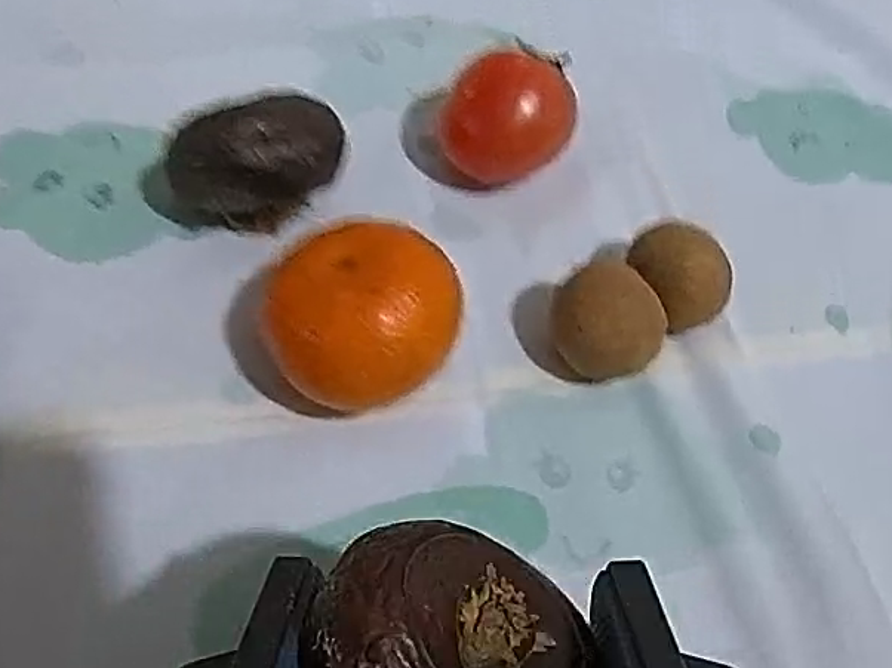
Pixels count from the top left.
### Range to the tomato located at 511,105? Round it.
About 21 centimeters from the camera.

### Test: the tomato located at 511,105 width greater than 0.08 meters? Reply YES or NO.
NO.

